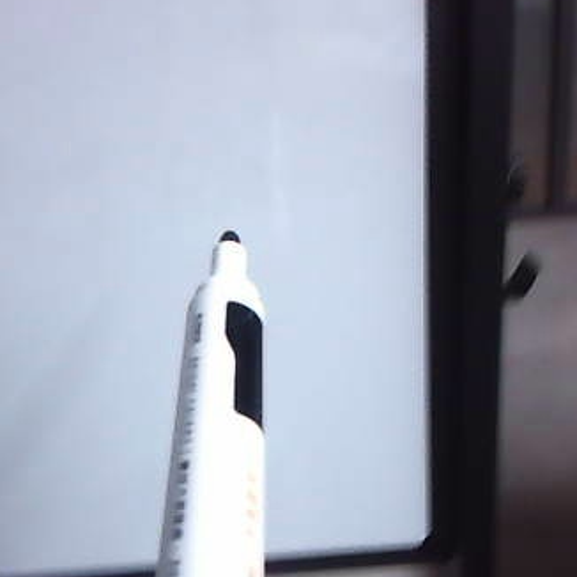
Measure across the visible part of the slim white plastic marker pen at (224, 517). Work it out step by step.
True size ≈ 1.3 cm
Edges: (166, 510), (263, 522)
Apparent size = √((263 - 166)² + (522 - 510)²) = 98 px
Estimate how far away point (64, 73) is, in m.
0.37
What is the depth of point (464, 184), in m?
0.39
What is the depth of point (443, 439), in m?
0.45
